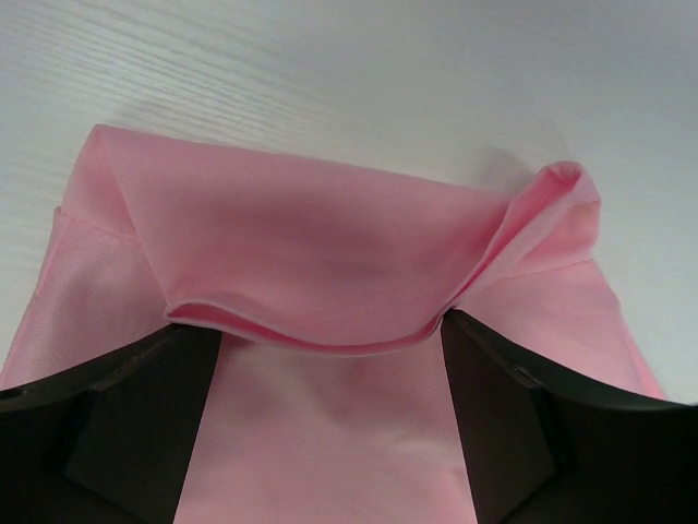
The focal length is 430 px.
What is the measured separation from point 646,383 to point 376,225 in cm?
14.6

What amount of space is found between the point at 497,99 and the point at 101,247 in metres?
0.14

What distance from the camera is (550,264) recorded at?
0.548 ft

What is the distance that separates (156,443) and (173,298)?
51 millimetres

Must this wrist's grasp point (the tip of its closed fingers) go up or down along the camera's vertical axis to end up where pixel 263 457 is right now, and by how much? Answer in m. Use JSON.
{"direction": "down", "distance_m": 0.052}

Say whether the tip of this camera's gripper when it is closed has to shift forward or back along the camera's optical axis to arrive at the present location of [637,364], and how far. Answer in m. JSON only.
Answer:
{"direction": "forward", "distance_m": 0.037}

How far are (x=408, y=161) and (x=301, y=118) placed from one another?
4.0 centimetres

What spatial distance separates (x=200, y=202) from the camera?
0.444 ft

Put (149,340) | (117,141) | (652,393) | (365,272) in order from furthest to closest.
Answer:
(652,393) → (365,272) → (117,141) → (149,340)

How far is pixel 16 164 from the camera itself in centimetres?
12.8

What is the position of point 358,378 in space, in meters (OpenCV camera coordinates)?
(0.005, 0.041, 0.159)

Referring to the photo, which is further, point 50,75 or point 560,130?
point 560,130

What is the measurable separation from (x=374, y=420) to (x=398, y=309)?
44mm

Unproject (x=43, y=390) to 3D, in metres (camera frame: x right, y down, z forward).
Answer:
(-0.055, 0.022, 0.077)

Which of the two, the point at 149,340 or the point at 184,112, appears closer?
the point at 149,340

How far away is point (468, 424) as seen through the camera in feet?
0.38

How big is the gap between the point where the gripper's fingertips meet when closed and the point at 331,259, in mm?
20

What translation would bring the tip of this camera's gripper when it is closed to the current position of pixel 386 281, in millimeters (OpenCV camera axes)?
(21, -12, 7)

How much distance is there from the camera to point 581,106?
0.523ft

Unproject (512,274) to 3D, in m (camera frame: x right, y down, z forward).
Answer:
(0.065, 0.002, 0.165)

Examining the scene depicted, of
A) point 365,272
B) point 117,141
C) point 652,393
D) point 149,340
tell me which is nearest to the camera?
point 149,340

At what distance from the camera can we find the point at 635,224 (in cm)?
17.5

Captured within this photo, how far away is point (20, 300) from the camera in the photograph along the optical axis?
136 millimetres

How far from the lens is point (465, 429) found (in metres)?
0.12

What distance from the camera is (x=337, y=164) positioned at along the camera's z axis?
0.14 m

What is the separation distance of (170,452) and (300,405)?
5.5cm
